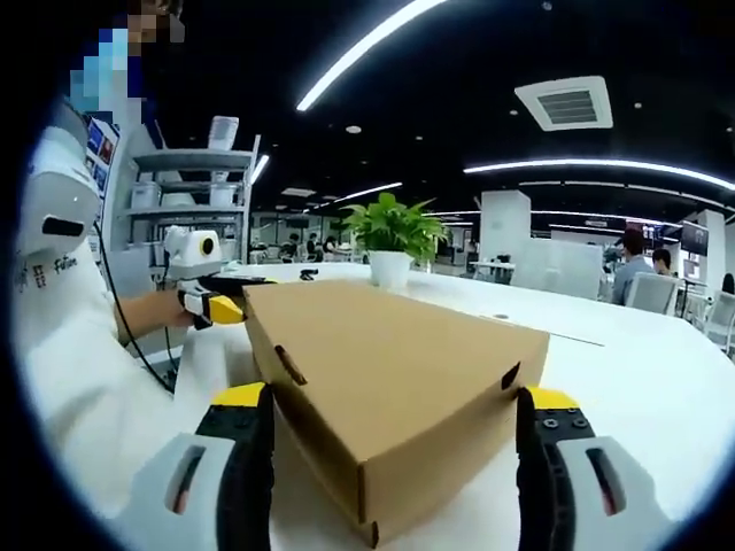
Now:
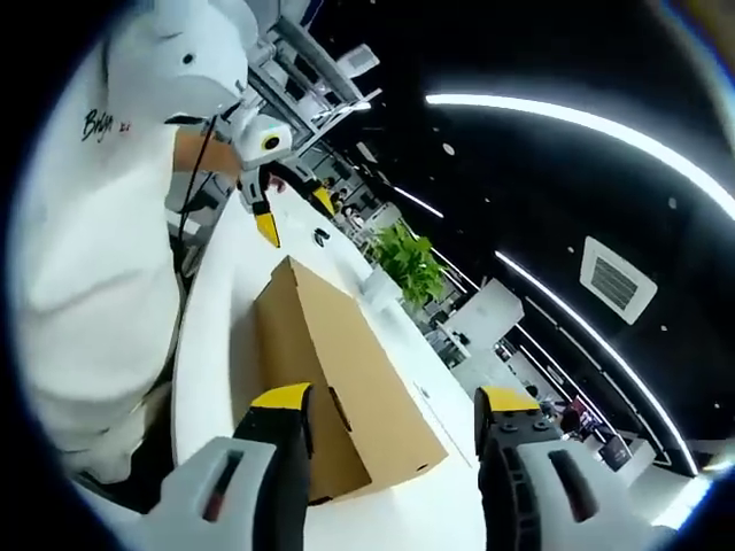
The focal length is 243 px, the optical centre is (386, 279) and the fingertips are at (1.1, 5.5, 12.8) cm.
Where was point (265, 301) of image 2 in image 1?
[253, 348]
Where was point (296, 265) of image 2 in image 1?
[250, 289]
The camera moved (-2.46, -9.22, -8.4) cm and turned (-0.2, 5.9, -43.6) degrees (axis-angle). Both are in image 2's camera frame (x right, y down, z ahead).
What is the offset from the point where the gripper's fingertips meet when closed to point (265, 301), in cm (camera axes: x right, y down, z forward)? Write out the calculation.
Same point in image 1: (253, 348)
Lens distortion: too large to triangulate
Estimated depth ≈ 30.8 cm
Right of the camera ≈ -16.8 cm
Down from the camera ≈ 3.0 cm
From the fingertips = (right, down, depth) − fingertips = (-16.8, 3.0, 30.8) − (1.1, 5.5, 12.8) = (-17.9, -2.5, 18.0) cm
Is that point where the fingertips would close? no
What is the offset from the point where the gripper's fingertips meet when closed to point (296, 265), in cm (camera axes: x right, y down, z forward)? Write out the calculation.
Same point in image 1: (250, 289)
Lens distortion: too large to triangulate
Estimated depth ≈ 31.5 cm
Right of the camera ≈ -12.2 cm
Down from the camera ≈ -1.9 cm
From the fingertips = (right, down, depth) − fingertips = (-12.2, -1.9, 31.5) − (1.1, 5.5, 12.8) = (-13.3, -7.4, 18.7) cm
Is that point where the fingertips would close? no
